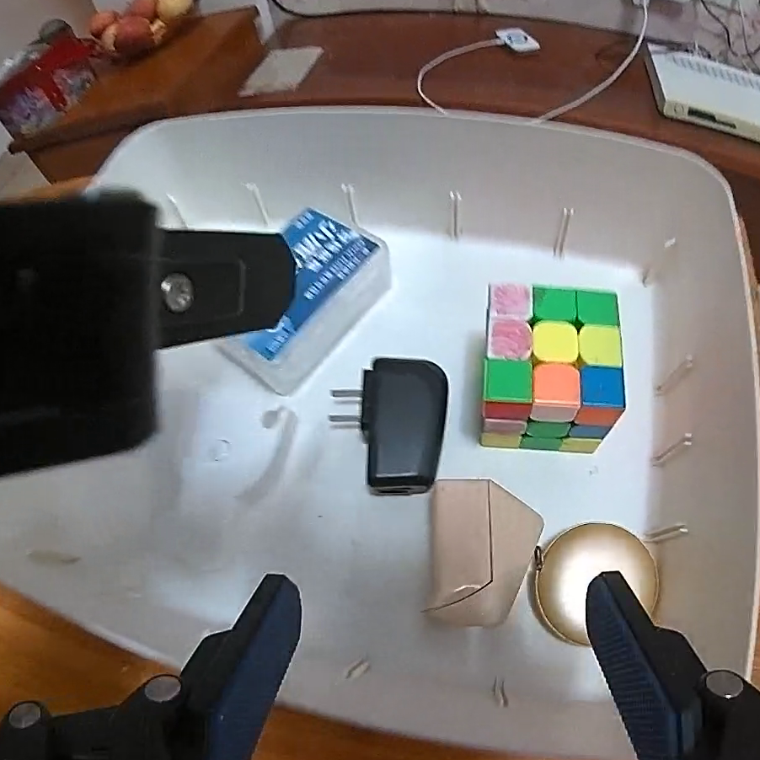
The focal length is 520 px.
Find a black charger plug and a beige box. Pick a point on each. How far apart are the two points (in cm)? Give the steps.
Black charger plug: at (404, 425), depth ≈ 21.3 cm
Beige box: at (480, 551), depth ≈ 19.5 cm
Difference across the image ≈ 5.7 cm
Depth difference = 21.3 - 19.5 = 1.8 cm
Total distance = √(difference across the image² + depth difference²) = √(5.7² + 1.8²) = 6.0 cm
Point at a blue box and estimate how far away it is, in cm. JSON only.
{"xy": [337, 273], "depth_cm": 22.7}
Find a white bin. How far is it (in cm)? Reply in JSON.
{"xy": [733, 256], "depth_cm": 17.2}
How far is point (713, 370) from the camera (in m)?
0.184
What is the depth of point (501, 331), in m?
0.193
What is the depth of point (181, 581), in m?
0.215
